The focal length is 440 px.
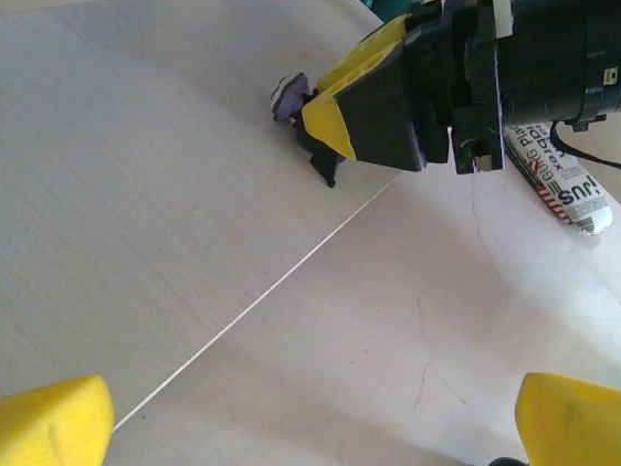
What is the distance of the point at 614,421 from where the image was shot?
68 millimetres

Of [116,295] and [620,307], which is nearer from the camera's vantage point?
[116,295]

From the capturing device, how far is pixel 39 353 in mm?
153

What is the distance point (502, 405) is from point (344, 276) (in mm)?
149

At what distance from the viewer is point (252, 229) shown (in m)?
0.221

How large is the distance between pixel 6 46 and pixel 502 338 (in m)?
0.380

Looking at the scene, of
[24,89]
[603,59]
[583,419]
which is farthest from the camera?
[24,89]

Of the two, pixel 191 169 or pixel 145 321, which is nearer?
pixel 145 321

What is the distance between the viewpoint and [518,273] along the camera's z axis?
0.405 m

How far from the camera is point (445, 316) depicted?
0.337 metres

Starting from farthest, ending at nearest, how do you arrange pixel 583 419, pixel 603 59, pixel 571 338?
pixel 571 338 → pixel 603 59 → pixel 583 419

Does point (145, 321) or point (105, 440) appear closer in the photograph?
point (105, 440)

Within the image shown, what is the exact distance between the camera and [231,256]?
208mm

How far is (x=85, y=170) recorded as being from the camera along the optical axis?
19.8cm

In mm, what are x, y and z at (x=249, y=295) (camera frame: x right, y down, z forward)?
(-28, 29, 201)

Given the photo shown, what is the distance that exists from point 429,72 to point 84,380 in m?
0.176

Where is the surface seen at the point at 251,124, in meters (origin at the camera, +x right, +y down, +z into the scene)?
(-0.036, -0.065, 0.261)

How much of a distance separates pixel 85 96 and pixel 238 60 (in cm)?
10.5

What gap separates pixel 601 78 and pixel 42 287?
237 millimetres

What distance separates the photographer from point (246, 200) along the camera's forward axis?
0.229 meters

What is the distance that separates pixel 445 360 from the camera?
314 millimetres

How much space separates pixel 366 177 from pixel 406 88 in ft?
0.298

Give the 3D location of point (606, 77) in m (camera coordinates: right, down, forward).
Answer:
(0.120, -0.063, 0.176)
